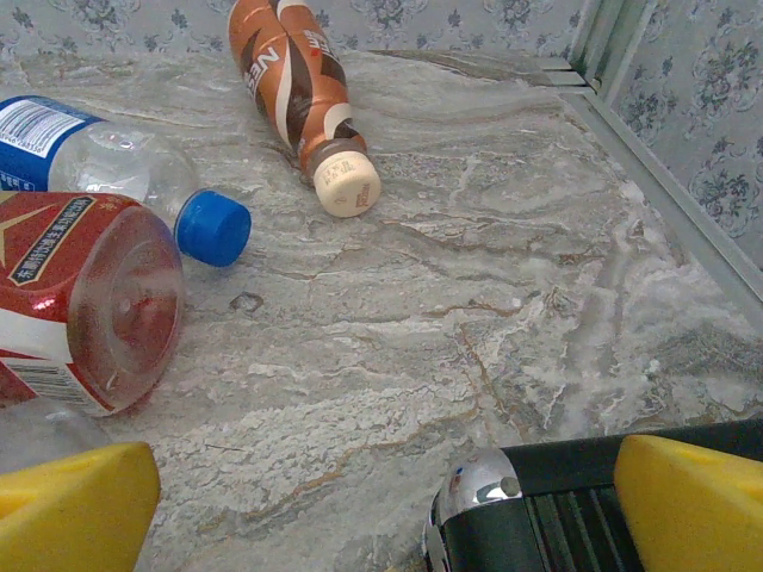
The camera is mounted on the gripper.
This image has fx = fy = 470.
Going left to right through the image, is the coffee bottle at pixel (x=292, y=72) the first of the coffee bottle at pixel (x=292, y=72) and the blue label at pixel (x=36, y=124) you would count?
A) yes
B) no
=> B) no
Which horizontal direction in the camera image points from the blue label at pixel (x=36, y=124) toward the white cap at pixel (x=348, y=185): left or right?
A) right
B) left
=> A) right
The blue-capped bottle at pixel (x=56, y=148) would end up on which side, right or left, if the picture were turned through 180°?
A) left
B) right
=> B) right
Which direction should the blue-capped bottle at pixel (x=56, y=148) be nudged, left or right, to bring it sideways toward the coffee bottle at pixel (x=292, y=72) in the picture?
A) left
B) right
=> B) right
